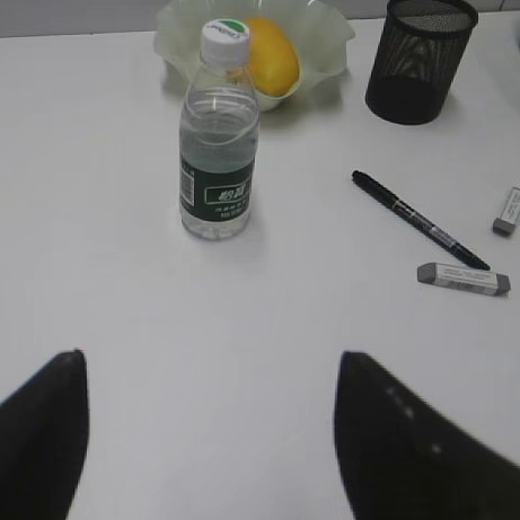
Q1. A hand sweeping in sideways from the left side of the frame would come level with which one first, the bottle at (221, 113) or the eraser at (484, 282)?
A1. the bottle

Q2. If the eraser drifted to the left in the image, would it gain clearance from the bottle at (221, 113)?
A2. no

